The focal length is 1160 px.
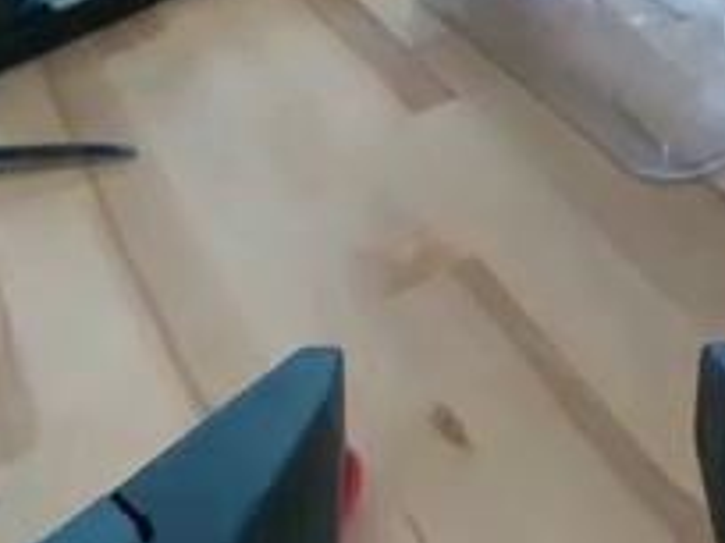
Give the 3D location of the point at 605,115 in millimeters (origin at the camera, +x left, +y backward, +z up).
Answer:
(-106, -493, 68)

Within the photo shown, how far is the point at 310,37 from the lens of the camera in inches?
23.70

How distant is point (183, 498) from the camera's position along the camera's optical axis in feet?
0.25

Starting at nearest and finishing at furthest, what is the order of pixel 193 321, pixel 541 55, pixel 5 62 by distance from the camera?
pixel 193 321, pixel 541 55, pixel 5 62

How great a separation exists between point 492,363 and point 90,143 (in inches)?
10.20

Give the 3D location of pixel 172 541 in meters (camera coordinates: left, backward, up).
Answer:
(0.011, -0.070, -0.016)

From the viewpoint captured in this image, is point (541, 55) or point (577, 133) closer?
point (577, 133)

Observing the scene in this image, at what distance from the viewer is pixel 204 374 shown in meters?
0.45

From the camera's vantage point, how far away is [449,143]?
509 millimetres

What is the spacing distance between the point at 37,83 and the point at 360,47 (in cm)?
18.6

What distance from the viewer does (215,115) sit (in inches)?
22.54

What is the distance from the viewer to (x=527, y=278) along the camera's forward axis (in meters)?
0.44

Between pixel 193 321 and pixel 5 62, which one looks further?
pixel 5 62

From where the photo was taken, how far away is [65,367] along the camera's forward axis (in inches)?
18.54

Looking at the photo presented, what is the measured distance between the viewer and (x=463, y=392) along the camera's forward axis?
0.41 m

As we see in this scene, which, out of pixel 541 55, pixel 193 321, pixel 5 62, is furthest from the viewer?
pixel 5 62

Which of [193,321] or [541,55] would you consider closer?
[193,321]

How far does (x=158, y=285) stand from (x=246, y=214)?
0.164 feet

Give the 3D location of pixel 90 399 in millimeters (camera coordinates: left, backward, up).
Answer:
(103, -454, -48)

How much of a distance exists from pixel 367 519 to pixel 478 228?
0.14 meters

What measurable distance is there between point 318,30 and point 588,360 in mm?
274

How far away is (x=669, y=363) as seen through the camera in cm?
39.4

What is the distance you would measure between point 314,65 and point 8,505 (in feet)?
0.86
